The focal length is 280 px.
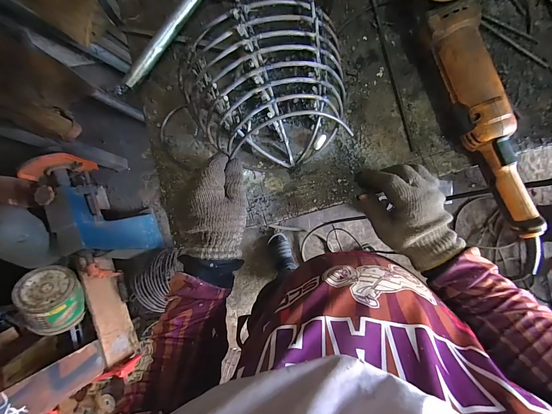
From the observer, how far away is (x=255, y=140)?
1.408 ft

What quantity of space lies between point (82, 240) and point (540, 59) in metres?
1.261

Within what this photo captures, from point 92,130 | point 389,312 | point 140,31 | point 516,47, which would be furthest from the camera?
point 92,130

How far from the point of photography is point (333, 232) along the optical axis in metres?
1.260

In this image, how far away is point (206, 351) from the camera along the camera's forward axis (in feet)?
1.066

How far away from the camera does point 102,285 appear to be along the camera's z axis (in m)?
1.160

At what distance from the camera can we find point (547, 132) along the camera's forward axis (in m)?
0.379

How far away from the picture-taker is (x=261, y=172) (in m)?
0.424

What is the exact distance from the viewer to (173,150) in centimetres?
43.8

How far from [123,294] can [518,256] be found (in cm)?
173.3

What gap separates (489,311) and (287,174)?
0.989 feet

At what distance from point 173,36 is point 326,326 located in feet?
1.535

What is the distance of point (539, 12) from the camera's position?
393 millimetres

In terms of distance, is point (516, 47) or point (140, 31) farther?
point (140, 31)

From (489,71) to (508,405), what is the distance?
0.358 m

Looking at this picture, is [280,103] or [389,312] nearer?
[389,312]

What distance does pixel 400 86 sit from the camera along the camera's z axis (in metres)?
0.411

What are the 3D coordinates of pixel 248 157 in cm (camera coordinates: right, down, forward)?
(-4.2, -7.6, 42.9)

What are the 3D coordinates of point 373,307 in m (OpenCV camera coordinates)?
(0.094, 0.097, 0.264)

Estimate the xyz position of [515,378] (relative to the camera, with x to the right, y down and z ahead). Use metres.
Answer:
(0.248, 0.177, 0.277)

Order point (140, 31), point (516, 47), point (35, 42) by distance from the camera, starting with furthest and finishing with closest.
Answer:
1. point (35, 42)
2. point (140, 31)
3. point (516, 47)

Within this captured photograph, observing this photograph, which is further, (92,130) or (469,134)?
(92,130)

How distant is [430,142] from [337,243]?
90.2cm
